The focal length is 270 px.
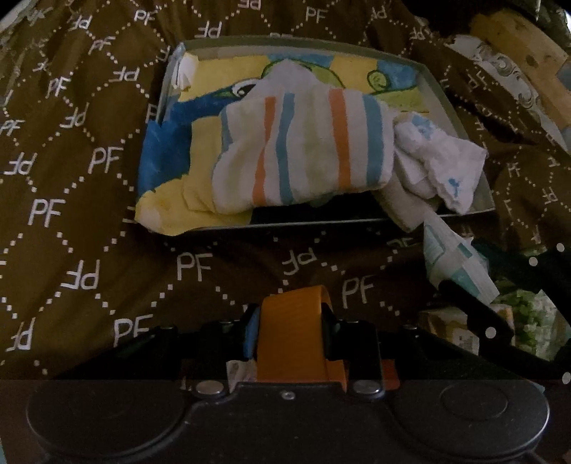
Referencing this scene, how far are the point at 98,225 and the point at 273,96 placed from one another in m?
0.197

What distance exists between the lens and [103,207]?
18.7cm

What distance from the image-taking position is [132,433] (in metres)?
0.038

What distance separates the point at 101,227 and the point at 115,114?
120 millimetres

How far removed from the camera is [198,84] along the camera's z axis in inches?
10.31

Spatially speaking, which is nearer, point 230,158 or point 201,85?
point 230,158

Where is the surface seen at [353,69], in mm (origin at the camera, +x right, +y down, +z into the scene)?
(89, -244, 303)

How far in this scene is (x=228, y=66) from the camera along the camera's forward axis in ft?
0.900

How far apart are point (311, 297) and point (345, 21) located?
413 mm

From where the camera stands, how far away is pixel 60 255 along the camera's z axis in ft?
0.519

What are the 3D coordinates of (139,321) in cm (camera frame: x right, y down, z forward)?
(-11.2, 5.6, 17.2)

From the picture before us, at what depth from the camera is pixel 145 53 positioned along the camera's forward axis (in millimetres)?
221

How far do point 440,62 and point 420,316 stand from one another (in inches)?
15.23

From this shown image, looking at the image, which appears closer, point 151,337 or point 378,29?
point 151,337

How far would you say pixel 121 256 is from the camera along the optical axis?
184 mm

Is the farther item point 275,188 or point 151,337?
point 275,188

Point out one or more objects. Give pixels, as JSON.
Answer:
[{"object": "orange band", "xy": [294, 332]}]

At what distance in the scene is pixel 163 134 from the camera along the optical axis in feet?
0.705
